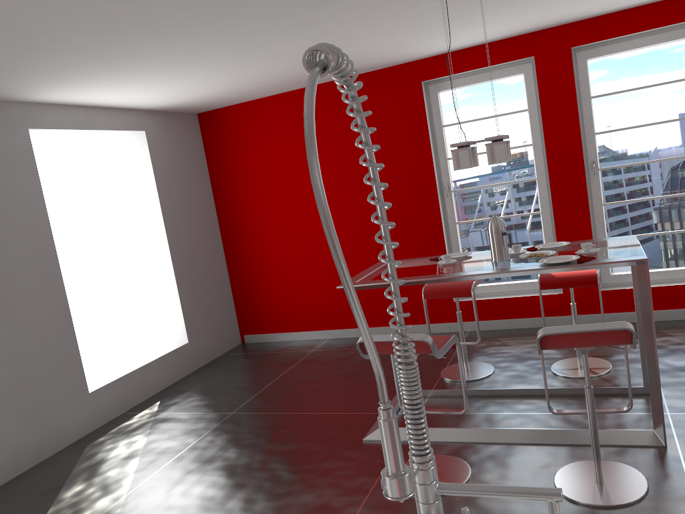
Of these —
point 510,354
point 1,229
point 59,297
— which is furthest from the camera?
point 510,354

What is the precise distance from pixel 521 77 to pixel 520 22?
2.41 feet

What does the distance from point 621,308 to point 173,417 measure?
12.8ft

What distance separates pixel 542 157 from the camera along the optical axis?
5.32 metres

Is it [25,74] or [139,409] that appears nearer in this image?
[25,74]

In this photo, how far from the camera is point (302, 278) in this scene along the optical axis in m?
6.34

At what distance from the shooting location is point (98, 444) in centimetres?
443

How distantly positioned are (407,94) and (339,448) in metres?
3.36

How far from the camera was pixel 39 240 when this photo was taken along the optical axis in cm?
446

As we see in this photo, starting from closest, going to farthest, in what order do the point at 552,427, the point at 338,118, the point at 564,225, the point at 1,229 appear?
the point at 552,427
the point at 1,229
the point at 564,225
the point at 338,118

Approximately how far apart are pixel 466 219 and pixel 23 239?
3.78 meters

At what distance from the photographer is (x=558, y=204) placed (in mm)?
5243

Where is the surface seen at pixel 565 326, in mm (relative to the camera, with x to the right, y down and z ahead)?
(962, 299, 2559)

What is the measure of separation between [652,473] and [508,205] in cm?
307

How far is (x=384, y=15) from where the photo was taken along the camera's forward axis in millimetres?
3745

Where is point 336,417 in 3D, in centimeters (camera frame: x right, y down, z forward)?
(-4, 113, 419)

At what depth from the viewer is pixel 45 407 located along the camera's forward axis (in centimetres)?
437

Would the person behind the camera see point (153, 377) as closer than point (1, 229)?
No

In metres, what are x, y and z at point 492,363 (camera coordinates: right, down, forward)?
(1.20, 0.85, 4.75)

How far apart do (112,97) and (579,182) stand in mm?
3997

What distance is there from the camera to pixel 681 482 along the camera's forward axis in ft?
9.03

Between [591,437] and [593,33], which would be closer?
[591,437]

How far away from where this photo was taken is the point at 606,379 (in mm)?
4061
